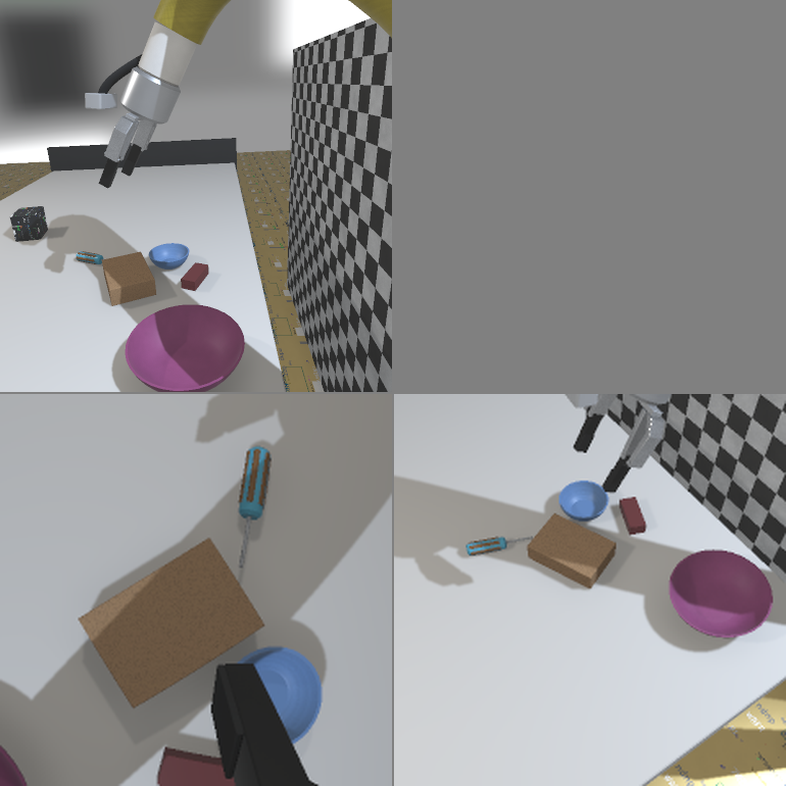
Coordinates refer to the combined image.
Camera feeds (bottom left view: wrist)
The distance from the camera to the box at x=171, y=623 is 29.5 centimeters.
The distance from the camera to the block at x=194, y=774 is 29.9 centimeters.
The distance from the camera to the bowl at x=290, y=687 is 32.8 centimeters.
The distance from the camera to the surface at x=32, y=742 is 30.7 centimeters.
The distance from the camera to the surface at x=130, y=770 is 31.4 centimeters.
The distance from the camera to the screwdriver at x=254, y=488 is 32.3 centimeters.
